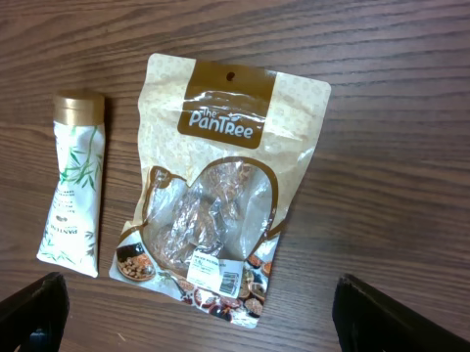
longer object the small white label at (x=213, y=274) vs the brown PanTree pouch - the brown PanTree pouch
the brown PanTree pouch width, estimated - 14 centimetres
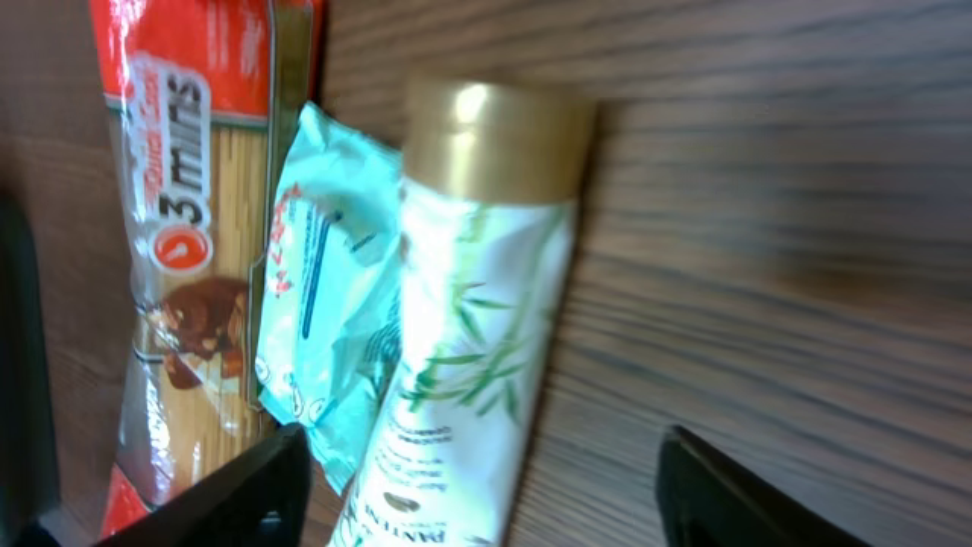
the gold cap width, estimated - 3 centimetres
